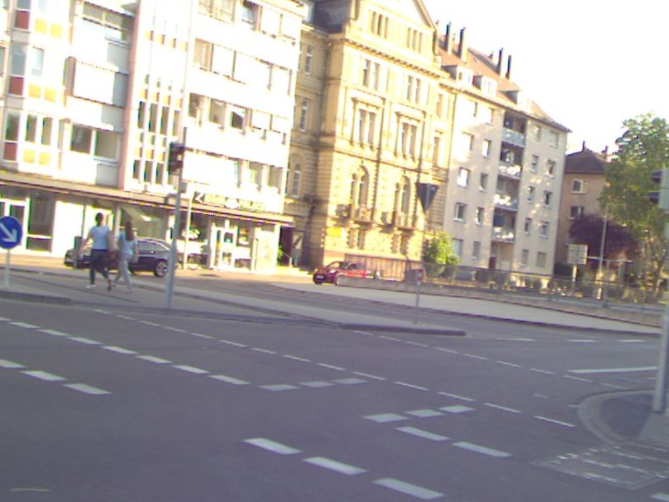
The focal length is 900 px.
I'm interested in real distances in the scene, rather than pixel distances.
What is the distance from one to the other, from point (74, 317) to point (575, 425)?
8.74m

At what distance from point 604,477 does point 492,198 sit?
72230 millimetres

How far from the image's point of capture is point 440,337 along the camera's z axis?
20.4 metres

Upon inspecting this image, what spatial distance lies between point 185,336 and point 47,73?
37.0 meters

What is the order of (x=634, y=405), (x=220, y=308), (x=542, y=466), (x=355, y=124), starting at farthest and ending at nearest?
(x=355, y=124) → (x=220, y=308) → (x=634, y=405) → (x=542, y=466)

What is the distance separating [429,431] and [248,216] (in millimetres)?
45897

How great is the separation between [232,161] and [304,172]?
7011 millimetres

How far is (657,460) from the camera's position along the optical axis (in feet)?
28.8

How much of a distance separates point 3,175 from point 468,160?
42323 millimetres

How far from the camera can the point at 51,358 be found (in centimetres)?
1068

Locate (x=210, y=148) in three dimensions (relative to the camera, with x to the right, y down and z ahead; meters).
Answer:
(-7.07, -5.64, 53.17)

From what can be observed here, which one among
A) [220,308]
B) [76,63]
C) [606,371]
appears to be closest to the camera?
[606,371]

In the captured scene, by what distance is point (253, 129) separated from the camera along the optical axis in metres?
55.2

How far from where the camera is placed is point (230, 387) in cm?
1021

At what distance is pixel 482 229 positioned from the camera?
256ft

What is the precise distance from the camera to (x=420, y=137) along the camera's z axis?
225 ft

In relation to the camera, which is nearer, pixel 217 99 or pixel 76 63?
pixel 76 63

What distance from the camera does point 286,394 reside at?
404 inches

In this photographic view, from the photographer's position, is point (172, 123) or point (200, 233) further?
point (200, 233)

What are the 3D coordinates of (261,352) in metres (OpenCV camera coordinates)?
(-1.08, 1.49, 13.70)

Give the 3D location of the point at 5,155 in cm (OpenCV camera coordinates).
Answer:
(-1556, -428, 4424)

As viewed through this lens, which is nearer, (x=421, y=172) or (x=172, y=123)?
(x=172, y=123)

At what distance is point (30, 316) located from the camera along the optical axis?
14.9 metres
